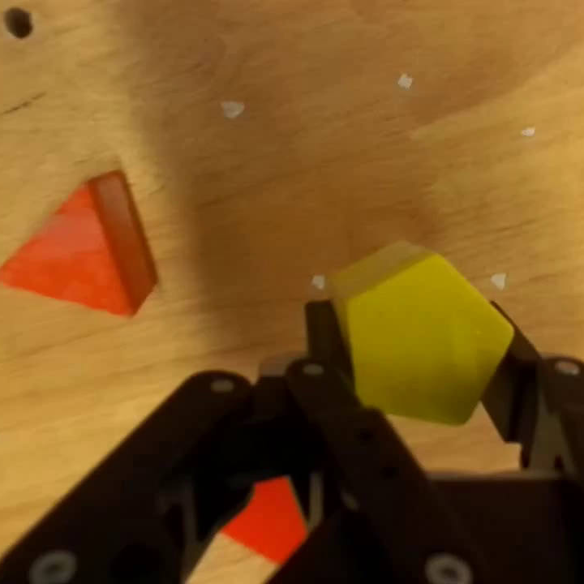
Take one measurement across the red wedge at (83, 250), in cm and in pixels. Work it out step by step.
Physical size ~ 4.3 cm
Opposite edges: (49, 217), (140, 305)
Size in the image = sqrt((140 - 49)**2 + (305 - 217)**2) = 127 px
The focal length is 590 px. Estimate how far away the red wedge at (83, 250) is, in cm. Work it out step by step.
Distance from the camera = focal length * physical size / size in the image = 590 * 4.3 / 127 = 20.0 cm
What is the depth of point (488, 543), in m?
0.082
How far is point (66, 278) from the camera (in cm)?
20.4
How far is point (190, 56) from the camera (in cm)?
22.5
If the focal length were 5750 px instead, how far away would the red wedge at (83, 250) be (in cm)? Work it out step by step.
Distance from the camera = focal length * physical size / size in the image = 5750 * 4.3 / 127 = 194.7 cm
